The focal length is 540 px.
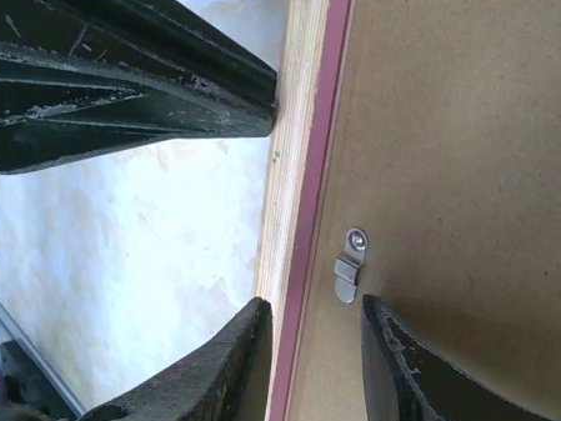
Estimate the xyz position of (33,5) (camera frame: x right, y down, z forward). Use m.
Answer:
(-0.048, -0.040, 0.112)

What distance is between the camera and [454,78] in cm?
12.4

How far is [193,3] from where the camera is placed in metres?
0.206

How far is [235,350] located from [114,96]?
6.8 cm

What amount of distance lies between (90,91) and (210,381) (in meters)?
0.077

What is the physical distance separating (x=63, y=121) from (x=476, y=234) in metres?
0.107

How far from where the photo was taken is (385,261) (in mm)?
146

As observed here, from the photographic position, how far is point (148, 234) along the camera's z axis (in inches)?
10.22

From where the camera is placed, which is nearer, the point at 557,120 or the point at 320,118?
the point at 557,120

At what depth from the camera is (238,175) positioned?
0.202m

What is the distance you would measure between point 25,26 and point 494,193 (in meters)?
0.104

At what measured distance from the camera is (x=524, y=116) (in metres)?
0.113

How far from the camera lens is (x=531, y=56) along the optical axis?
111 mm

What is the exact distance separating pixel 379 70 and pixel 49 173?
257 mm

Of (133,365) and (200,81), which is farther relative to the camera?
(133,365)

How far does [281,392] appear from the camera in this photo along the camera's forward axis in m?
0.186

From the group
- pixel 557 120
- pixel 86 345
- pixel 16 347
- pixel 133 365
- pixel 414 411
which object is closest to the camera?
pixel 414 411

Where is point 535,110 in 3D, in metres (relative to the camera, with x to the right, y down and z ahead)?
(0.055, -0.021, 0.111)

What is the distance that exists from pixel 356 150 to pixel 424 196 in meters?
0.025

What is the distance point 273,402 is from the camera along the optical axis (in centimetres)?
18.6

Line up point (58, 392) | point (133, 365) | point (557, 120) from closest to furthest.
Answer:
point (557, 120) → point (133, 365) → point (58, 392)

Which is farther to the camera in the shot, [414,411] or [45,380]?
[45,380]

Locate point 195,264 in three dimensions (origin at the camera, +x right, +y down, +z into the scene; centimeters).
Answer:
(-3.6, 2.3, 23.4)
